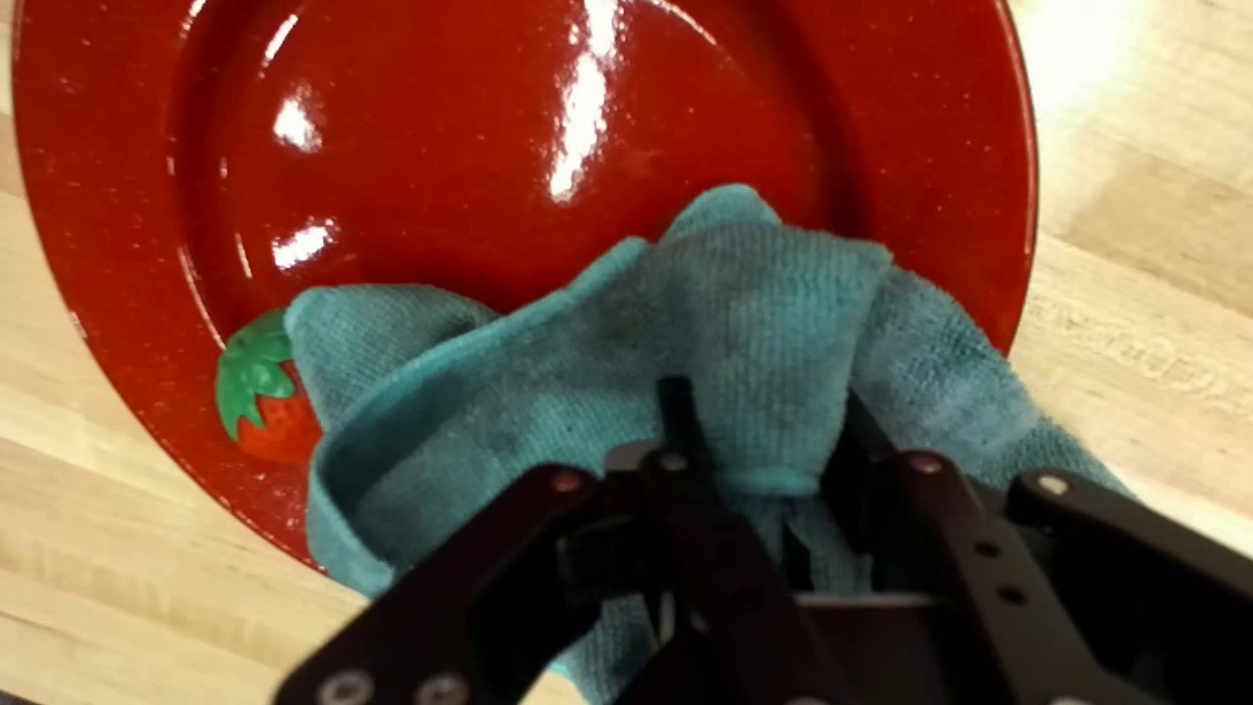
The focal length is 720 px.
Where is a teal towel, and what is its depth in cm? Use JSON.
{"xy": [759, 306], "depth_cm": 14.6}
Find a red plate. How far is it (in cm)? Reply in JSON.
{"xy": [285, 145], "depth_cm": 19.8}
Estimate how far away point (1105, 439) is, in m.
0.207
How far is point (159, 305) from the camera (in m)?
0.212
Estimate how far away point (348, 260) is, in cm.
21.1
